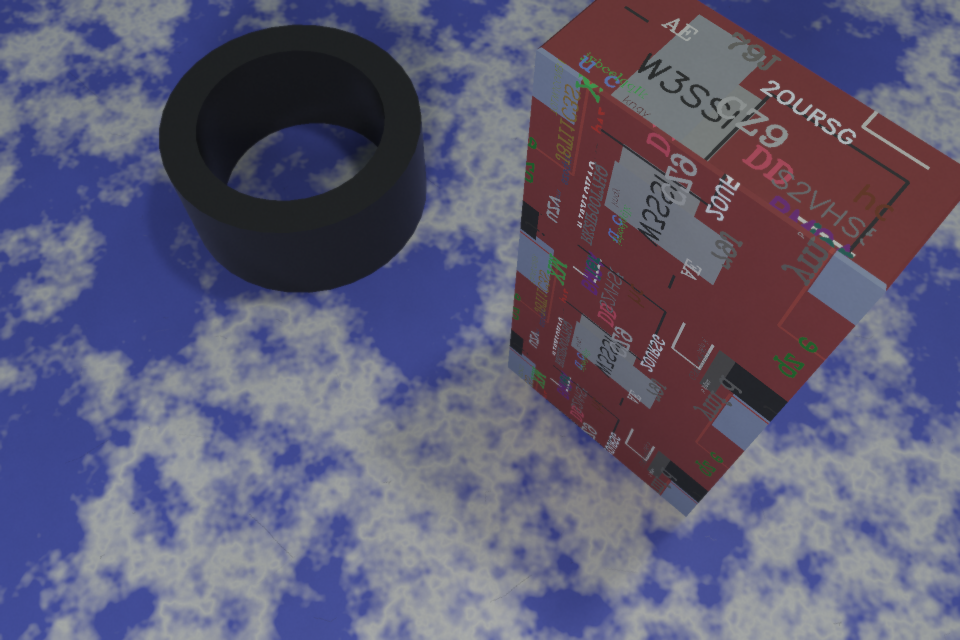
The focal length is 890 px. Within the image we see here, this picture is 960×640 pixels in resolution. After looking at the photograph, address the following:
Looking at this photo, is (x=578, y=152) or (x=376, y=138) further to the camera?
(x=376, y=138)

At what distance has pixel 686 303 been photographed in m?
0.23

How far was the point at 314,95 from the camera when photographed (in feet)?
1.31

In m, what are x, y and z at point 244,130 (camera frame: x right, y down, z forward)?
(-0.106, -0.086, 0.400)

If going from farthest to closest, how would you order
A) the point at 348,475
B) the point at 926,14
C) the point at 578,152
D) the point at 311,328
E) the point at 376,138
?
the point at 926,14
the point at 376,138
the point at 311,328
the point at 348,475
the point at 578,152

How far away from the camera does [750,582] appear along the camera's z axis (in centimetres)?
32.6

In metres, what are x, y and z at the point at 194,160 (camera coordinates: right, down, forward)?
(-0.113, -0.063, 0.349)

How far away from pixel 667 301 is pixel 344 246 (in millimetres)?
159

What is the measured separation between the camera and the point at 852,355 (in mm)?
366

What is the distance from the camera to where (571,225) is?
244 mm

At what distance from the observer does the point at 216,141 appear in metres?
0.38

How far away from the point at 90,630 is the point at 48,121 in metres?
0.24

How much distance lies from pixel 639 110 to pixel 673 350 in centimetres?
8.3

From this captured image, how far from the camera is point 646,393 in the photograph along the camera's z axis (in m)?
0.28

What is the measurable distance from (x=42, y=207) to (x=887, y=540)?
37.9cm

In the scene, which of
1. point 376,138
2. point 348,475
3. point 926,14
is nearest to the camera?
point 348,475

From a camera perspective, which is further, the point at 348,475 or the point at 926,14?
the point at 926,14

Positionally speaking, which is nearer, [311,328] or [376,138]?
[311,328]

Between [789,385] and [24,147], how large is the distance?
358 mm

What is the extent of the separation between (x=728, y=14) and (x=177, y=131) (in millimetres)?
277

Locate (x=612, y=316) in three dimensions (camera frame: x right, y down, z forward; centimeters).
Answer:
(4.0, -0.1, 26.4)

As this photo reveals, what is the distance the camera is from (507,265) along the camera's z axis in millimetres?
384

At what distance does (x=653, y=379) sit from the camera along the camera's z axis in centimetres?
27.4
